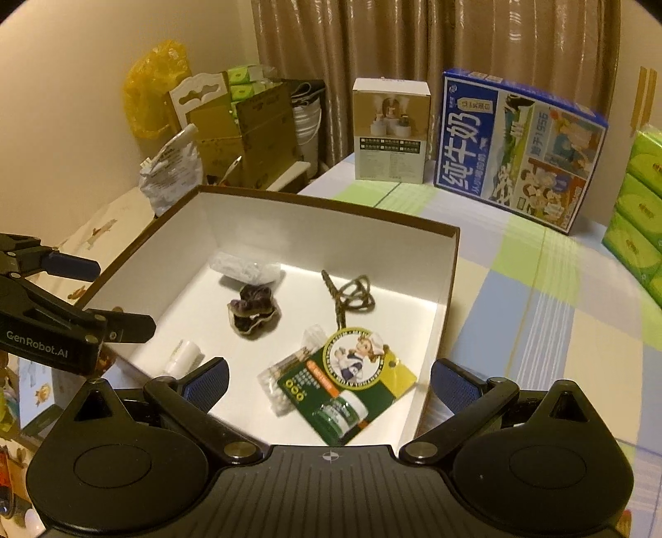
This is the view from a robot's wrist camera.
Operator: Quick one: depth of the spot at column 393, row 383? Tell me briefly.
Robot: It's roughly 296 mm from the lens.
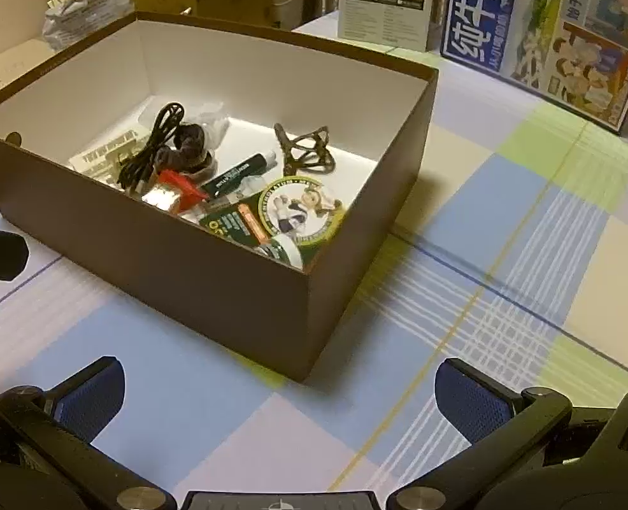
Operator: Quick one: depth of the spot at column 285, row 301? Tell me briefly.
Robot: It's roughly 247 mm from the lens.
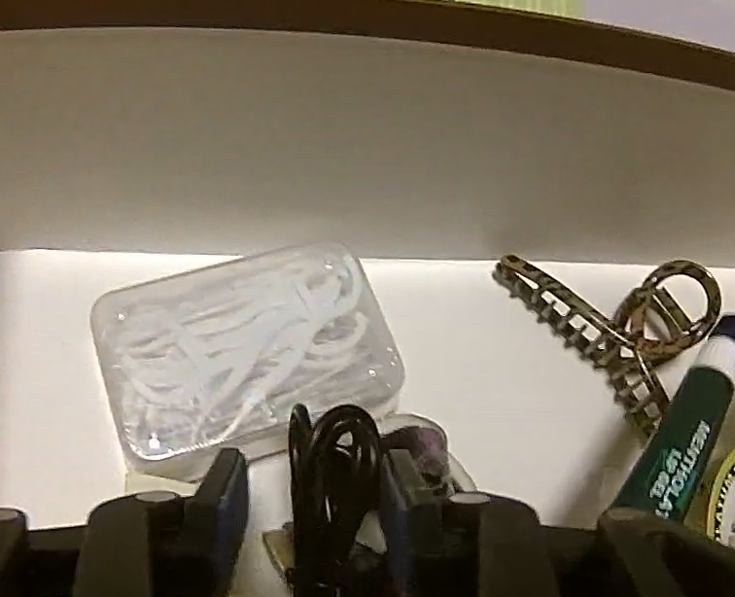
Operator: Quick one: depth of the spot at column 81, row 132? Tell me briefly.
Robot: It's roughly 181 mm from the lens.
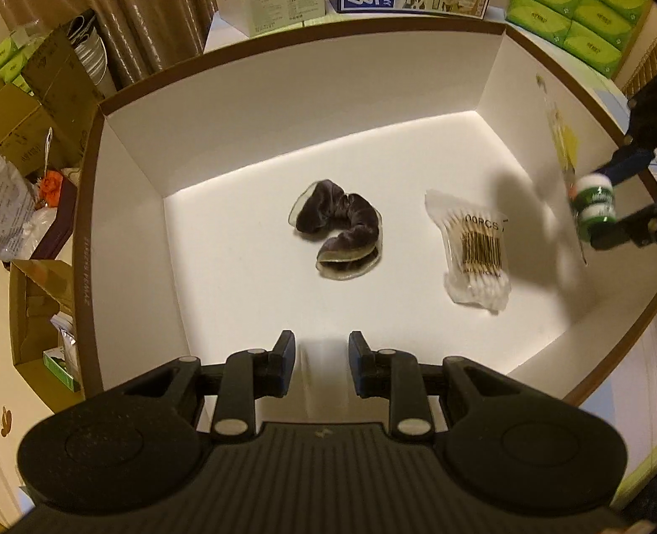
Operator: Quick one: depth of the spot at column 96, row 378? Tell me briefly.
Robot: It's roughly 90 mm from the lens.
